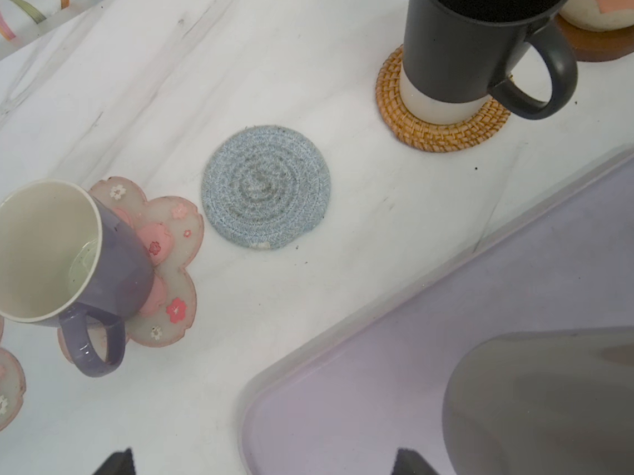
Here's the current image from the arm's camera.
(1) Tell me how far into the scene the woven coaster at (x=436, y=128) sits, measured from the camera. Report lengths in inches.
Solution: About 11.9 in
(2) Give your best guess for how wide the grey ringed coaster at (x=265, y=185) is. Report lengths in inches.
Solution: About 4.2 in
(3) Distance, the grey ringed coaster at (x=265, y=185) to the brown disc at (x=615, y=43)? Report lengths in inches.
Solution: About 11.5 in
